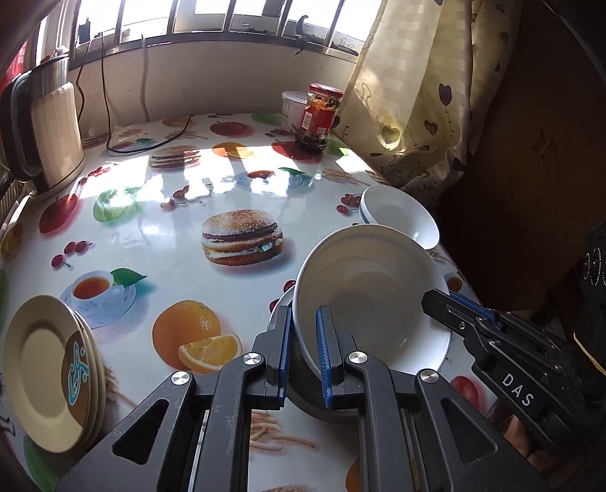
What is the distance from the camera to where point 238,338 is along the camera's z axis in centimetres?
18.6

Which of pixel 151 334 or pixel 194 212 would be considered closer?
pixel 151 334

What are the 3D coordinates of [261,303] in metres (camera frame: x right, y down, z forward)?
(-0.037, 0.047, 0.213)

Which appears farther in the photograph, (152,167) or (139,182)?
(152,167)

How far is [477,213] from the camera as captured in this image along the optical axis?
753 millimetres

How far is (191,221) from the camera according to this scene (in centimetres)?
25.1

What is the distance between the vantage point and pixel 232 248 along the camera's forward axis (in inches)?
9.57

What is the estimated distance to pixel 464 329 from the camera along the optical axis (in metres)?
0.108

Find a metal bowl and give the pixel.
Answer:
[303,394]

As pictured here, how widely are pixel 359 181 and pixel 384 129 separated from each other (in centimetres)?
24.4

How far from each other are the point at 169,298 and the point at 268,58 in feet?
1.941

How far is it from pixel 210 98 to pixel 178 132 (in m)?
0.166

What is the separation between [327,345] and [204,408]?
0.171ft

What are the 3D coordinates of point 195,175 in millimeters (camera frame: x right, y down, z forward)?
(-157, -116, 306)

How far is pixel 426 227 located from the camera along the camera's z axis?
27.5 cm

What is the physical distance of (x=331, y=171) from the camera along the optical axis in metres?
0.398

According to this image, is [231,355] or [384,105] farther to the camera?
[384,105]

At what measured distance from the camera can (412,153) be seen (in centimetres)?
54.9

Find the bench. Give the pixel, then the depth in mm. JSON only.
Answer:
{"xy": [151, 234], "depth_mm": 225}
